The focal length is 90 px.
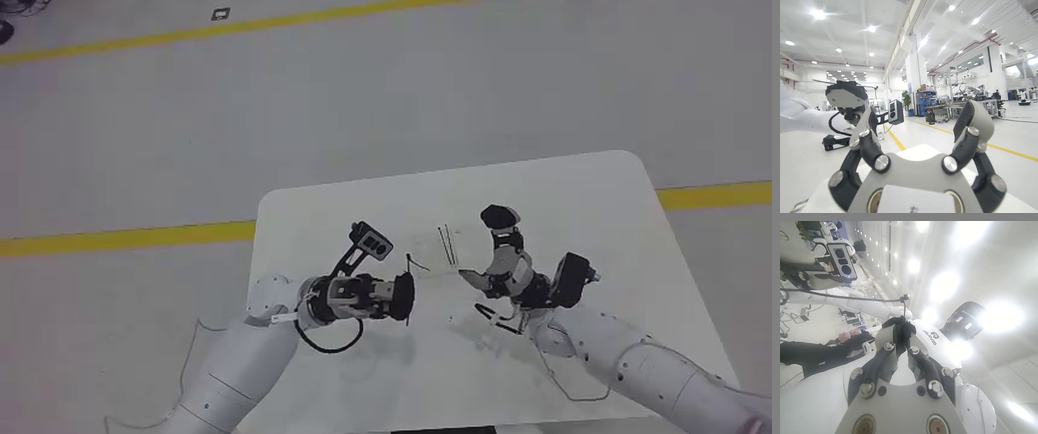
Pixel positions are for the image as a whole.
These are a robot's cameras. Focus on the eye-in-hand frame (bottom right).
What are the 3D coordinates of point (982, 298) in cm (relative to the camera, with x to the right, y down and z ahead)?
(263.0, -94.1, 302.2)

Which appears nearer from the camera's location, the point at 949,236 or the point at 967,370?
the point at 949,236

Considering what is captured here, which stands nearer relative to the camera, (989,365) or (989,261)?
(989,261)

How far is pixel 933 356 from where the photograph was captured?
0.299 metres

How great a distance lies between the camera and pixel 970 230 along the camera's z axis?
275.5 cm

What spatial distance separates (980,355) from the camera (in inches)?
136.49

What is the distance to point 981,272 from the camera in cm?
286.1

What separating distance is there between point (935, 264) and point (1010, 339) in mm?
3687

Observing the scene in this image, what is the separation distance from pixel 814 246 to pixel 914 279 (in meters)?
3.766

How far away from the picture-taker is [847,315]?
4.837m

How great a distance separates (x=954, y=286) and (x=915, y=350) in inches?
166.21

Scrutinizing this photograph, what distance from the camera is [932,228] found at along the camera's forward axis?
11.067 ft

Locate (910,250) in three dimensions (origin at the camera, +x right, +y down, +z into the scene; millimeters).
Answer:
(313, -3588, 4244)

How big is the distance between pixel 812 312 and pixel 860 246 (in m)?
1.856

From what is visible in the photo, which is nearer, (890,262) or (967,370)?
(967,370)

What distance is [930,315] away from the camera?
180.21 inches

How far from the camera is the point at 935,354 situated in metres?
0.302
